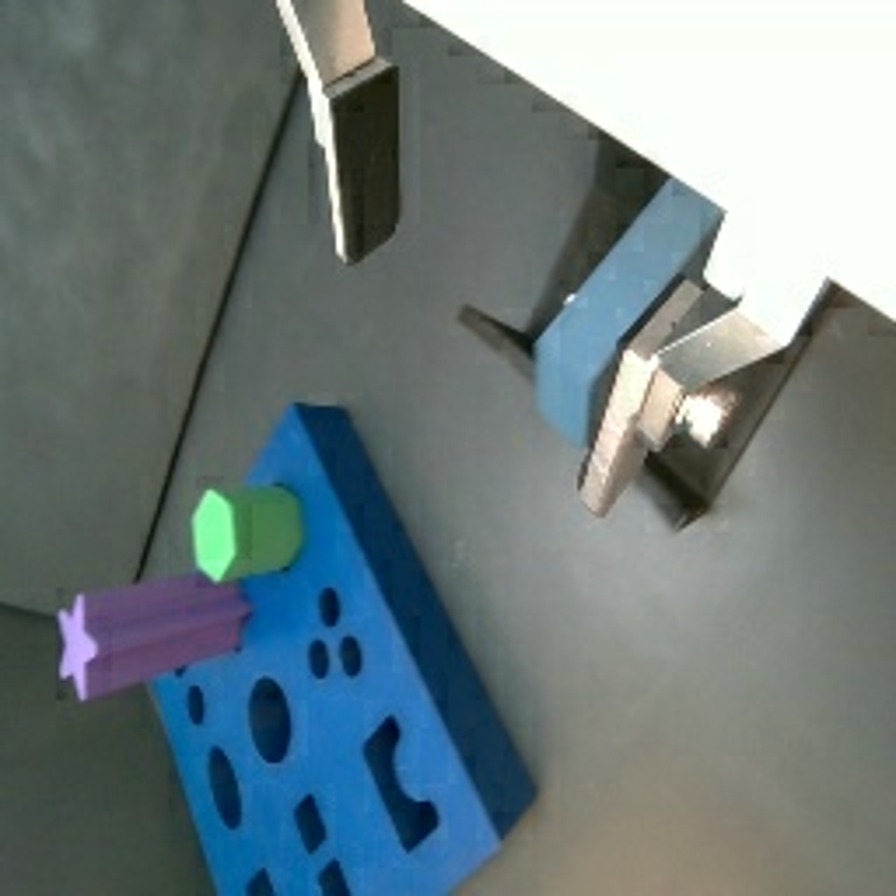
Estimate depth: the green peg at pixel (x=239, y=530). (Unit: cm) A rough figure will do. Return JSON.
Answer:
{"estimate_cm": 31}
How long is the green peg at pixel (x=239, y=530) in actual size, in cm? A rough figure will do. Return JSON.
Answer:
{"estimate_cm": 6}
